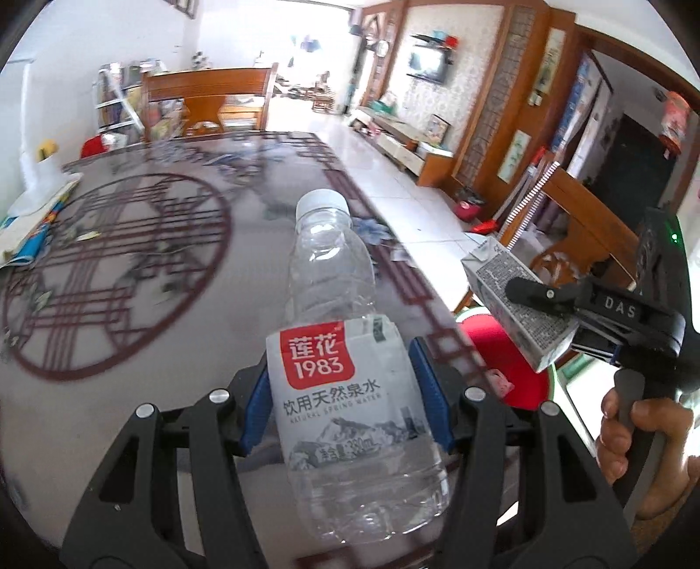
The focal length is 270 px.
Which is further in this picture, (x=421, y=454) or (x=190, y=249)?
(x=190, y=249)

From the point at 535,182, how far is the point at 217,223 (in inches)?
26.57

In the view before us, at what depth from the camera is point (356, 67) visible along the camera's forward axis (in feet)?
12.475

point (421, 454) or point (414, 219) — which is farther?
point (414, 219)

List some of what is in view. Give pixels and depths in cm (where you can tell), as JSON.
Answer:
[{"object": "patterned table", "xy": [131, 280], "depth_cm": 23.4}, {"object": "bin", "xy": [503, 363], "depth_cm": 46.0}, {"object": "empty clear water bottle", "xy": [337, 307]}]

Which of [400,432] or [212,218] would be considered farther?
[212,218]

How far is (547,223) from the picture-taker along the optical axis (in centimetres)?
240.1

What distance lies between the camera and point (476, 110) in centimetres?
195.6

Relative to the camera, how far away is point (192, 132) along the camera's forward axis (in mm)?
605

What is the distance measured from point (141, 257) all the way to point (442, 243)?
1.829 meters

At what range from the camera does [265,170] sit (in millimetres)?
471

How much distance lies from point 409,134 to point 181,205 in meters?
2.823

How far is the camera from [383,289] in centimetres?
30.7

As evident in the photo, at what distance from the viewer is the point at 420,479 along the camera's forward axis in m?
0.067

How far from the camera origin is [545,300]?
0.139m

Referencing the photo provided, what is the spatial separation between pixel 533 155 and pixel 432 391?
230.1 centimetres

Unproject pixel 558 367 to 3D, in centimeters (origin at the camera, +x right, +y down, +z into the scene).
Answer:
(52.7, 23.2, 49.5)

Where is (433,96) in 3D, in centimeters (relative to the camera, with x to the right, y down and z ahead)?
(98.0, -203.7, 249.2)
